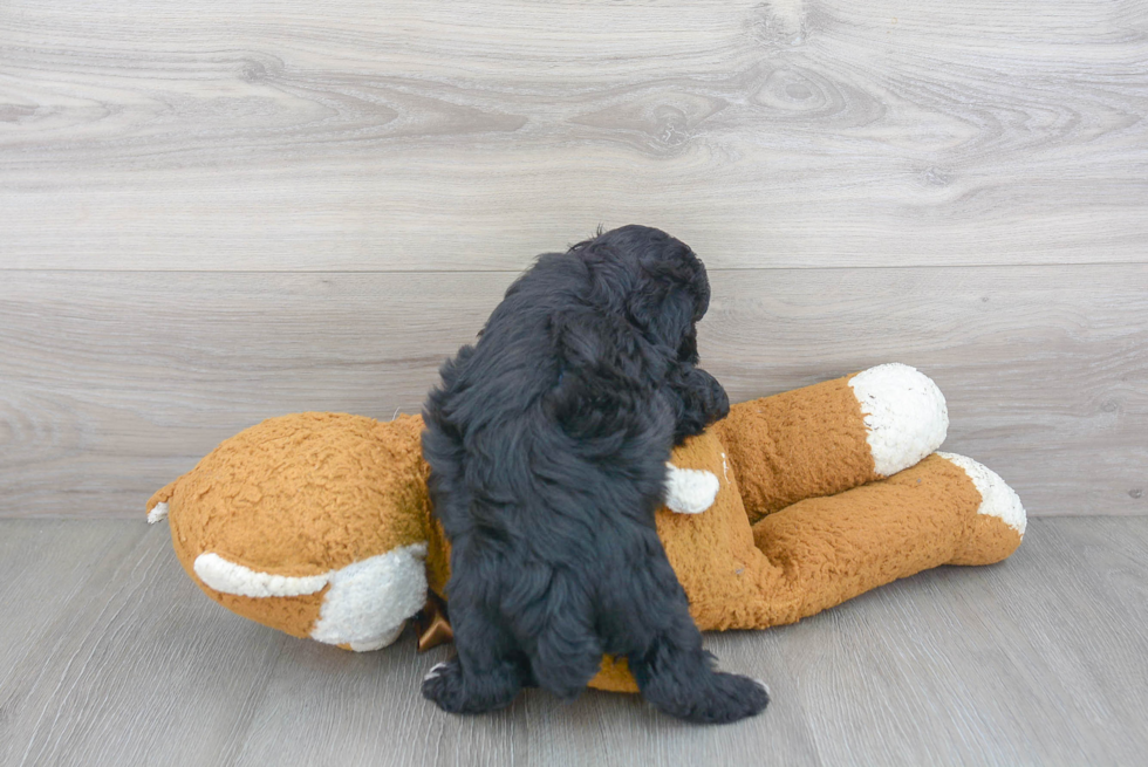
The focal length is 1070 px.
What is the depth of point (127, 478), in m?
1.00
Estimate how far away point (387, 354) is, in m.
0.93
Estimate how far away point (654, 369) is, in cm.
71.8
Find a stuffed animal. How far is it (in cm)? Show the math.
Location: (716, 522)
Edges: (148, 516), (1015, 493)
Span in the image = sqrt((1015 - 148)^2 + (516 - 493)^2) = 867 px
Real span ≈ 63.3 cm
Depth = focal length * real span / span in the image = 1070 * 63.3 / 867 = 78.1 cm
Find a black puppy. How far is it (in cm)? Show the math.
Location: (574, 483)
Edges: (564, 697), (592, 240)
Span in the image = sqrt((592 - 564)^2 + (697 - 240)^2) = 458 px
Real span ≈ 29.2 cm
Depth = focal length * real span / span in the image = 1070 * 29.2 / 458 = 68.2 cm
